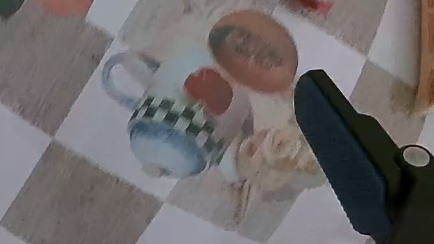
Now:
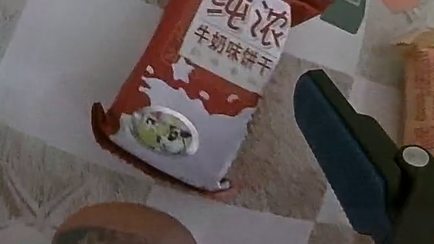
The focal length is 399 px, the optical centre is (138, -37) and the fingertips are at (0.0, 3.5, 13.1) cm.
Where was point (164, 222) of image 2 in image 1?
[280, 32]
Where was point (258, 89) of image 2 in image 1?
out of view
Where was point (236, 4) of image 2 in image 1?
out of view
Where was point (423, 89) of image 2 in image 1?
out of view
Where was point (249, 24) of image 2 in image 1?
out of view
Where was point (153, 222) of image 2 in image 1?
[273, 30]
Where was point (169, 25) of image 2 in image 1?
out of view
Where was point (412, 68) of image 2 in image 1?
out of view
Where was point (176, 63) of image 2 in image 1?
out of view
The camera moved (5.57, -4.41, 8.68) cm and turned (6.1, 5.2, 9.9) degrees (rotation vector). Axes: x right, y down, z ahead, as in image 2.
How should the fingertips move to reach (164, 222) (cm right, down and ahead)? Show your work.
Match in image 1: (280, 32)
Lens distortion: too large to triangulate
Estimated depth ~ 11.7 cm
Right of the camera ~ 0.9 cm
Down from the camera ~ 9.0 cm
Offset = (right, down, depth) - fingertips = (0.9, 9.0, 11.7) - (0.0, 3.5, 13.1) = (0.9, 5.5, -1.4) cm
Between the fingers? no
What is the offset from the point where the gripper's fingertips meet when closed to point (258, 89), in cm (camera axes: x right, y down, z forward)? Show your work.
Match in image 1: out of view, so can't triangulate
Estimated depth ~ 11.4 cm
Right of the camera ~ 3.7 cm
Down from the camera ~ 3.9 cm
Offset = (right, down, depth) - fingertips = (3.7, 3.9, 11.4) - (0.0, 3.5, 13.1) = (3.7, 0.4, -1.7) cm
Between the fingers? maybe
